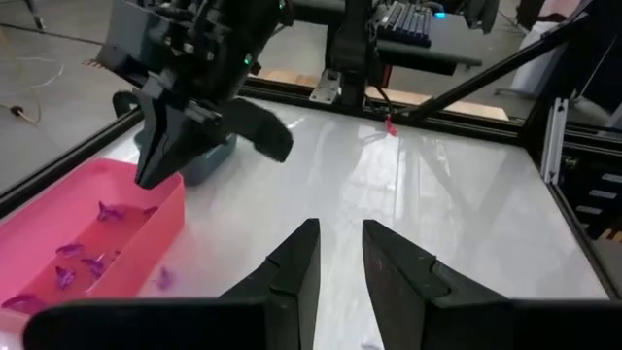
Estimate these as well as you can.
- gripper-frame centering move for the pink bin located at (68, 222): left: 28.7 cm, then down: 11.1 cm
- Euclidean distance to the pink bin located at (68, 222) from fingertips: 37.5 cm
